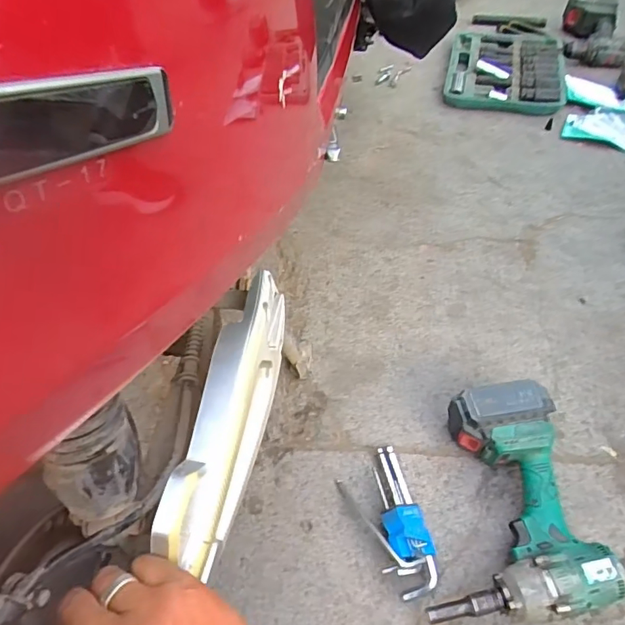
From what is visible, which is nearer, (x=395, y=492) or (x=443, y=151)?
(x=395, y=492)

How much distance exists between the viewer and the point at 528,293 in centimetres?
79.4

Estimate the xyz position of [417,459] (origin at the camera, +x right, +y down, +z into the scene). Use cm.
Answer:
(13.5, 18.9, 64.5)

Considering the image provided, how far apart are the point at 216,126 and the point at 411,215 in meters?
0.54

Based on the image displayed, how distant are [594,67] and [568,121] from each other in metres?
0.23

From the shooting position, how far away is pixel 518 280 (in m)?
0.81

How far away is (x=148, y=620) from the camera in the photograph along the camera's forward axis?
264 millimetres

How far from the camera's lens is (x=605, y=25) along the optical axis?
1.21 meters

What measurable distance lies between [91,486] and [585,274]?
788 mm

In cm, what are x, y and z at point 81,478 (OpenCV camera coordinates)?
(-13.0, 9.3, 28.2)

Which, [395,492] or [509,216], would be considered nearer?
[395,492]

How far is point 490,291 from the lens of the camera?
80.0 cm

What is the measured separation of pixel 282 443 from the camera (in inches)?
25.98

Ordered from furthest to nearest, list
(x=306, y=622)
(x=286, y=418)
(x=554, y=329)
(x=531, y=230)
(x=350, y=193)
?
(x=350, y=193)
(x=531, y=230)
(x=554, y=329)
(x=286, y=418)
(x=306, y=622)

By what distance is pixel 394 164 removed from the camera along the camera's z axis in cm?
100.2

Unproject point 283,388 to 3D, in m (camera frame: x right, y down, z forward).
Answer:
(-0.040, 0.107, 0.704)

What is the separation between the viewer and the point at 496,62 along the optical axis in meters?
1.14

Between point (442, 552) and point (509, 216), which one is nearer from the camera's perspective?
point (442, 552)

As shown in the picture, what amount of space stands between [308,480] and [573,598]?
30.6cm

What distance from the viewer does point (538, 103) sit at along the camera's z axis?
1056 millimetres

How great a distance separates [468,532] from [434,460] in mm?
92

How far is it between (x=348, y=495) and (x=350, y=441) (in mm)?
74

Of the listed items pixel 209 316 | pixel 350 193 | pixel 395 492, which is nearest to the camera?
pixel 209 316
